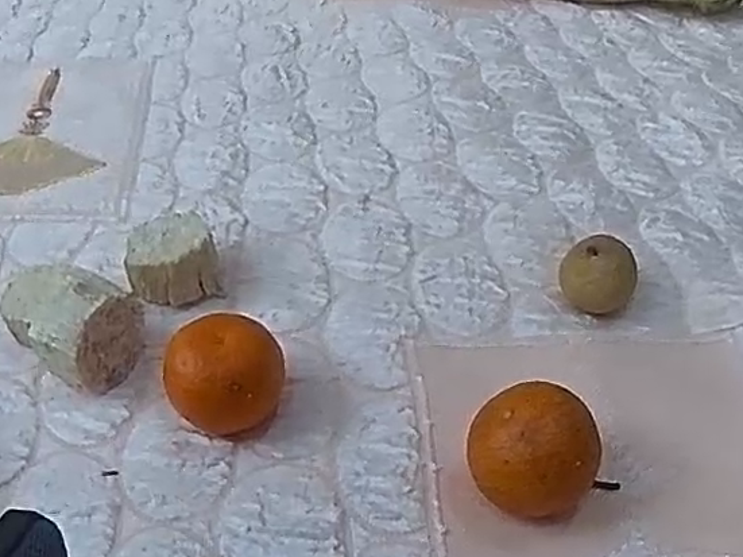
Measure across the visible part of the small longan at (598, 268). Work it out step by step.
Actual size ≈ 2.5 cm
Opposite edges: (598, 233), (598, 317)
Apparent size = 317 − 233 = 84 px
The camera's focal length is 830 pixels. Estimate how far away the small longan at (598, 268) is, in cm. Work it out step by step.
Distance from the camera = focal length × actual size / apparent size = 830 × 2.5 / 84 = 24.7 cm
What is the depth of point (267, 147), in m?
0.32
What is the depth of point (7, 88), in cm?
35.8
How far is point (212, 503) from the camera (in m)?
0.20
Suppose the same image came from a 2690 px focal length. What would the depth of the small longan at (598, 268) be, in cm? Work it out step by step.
Distance from the camera = focal length × actual size / apparent size = 2690 × 2.5 / 84 = 80.1 cm
